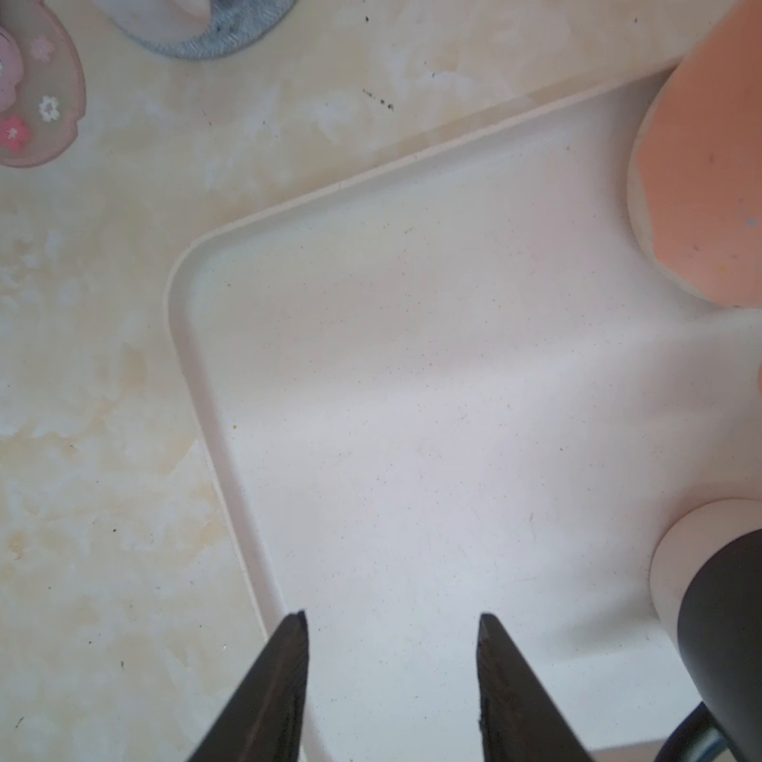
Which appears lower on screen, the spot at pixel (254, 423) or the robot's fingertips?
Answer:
The robot's fingertips
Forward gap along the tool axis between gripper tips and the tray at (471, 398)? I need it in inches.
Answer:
4.1 in
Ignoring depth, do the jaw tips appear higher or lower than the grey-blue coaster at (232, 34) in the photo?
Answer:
Lower
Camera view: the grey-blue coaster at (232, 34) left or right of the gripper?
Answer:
Left
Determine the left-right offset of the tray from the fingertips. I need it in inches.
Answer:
1.4 in right
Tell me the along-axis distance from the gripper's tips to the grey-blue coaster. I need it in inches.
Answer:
6.3 in
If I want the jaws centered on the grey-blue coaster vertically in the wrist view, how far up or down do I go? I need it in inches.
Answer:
5.0 in up
